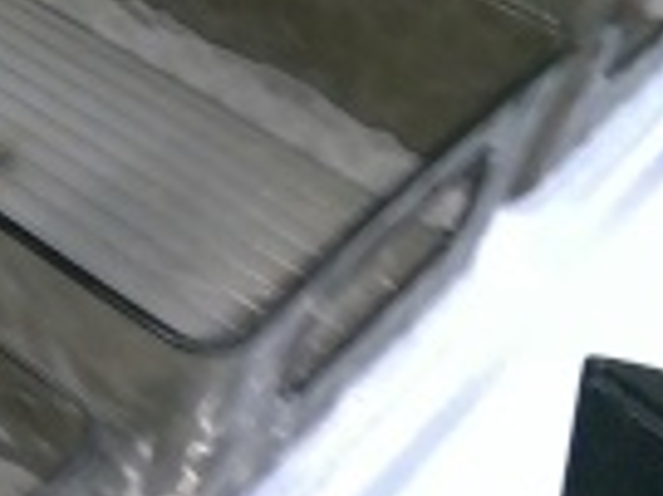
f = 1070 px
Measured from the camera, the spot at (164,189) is 13.0 inches away.
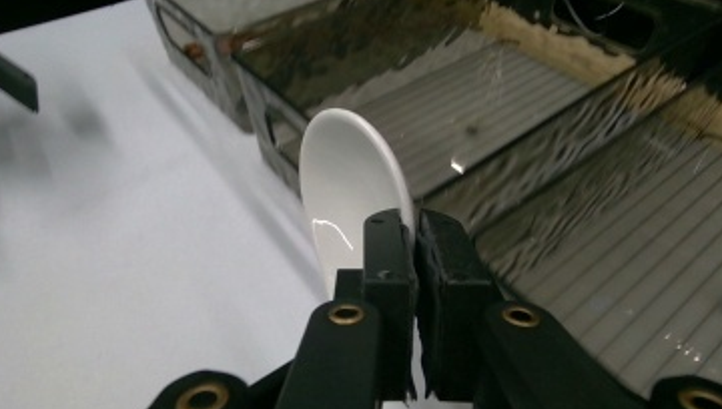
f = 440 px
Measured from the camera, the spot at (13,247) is 10.2 inches away.
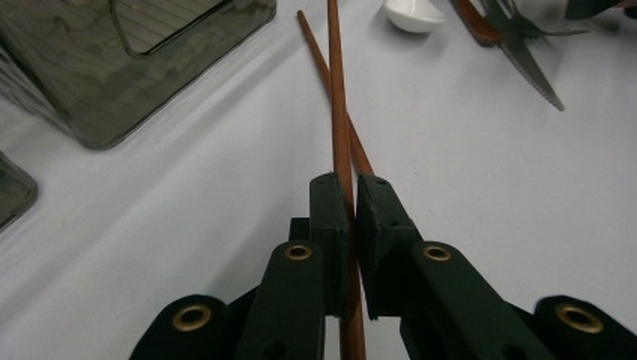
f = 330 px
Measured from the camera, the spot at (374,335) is 4.6 inches away.
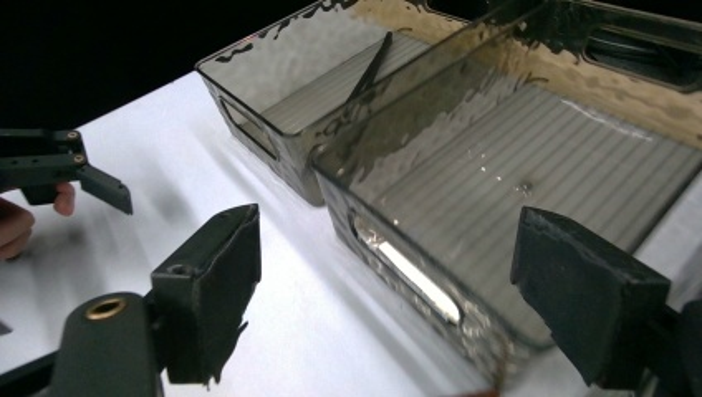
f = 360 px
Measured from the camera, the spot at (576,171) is 10.6 inches away.
